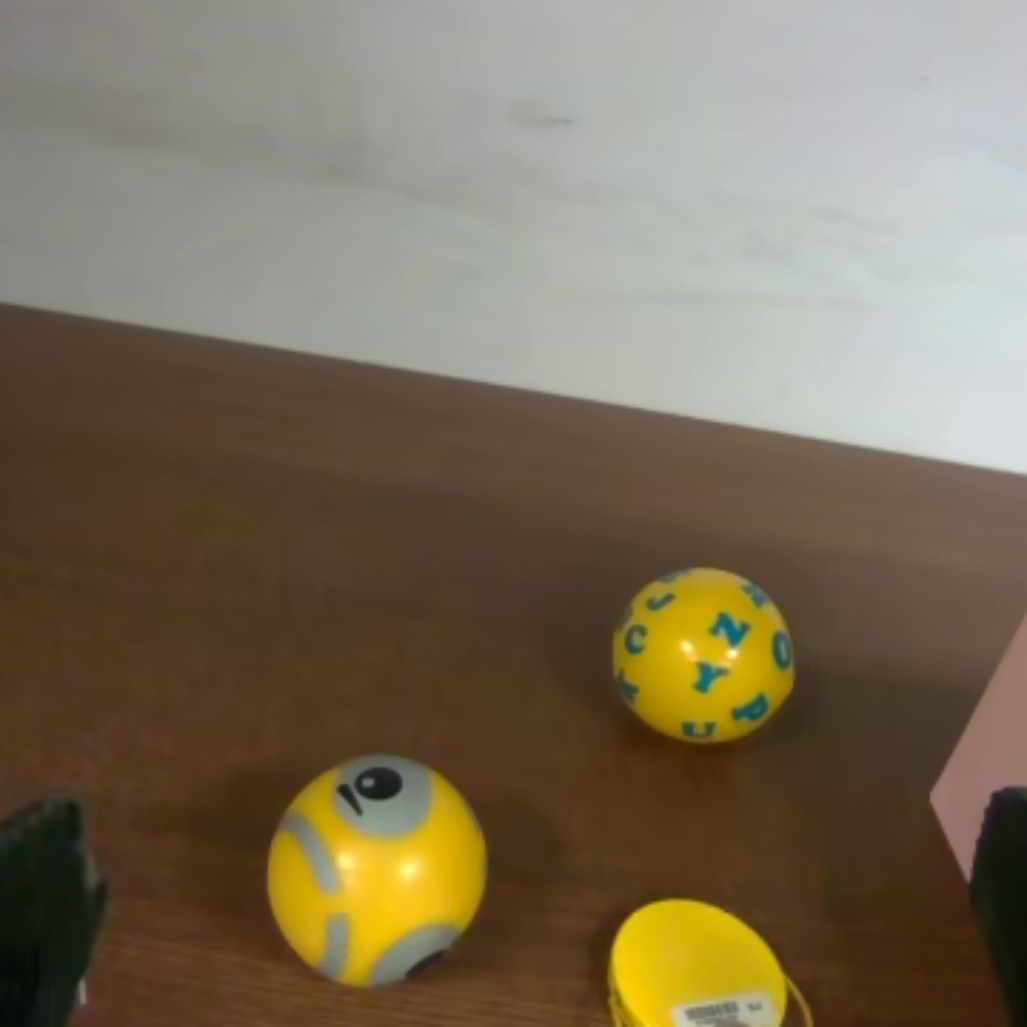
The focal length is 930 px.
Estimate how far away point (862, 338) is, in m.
0.593
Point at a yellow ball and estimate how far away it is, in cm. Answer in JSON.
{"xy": [380, 840], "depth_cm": 22.7}
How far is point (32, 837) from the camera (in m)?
0.084
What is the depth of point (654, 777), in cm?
33.6
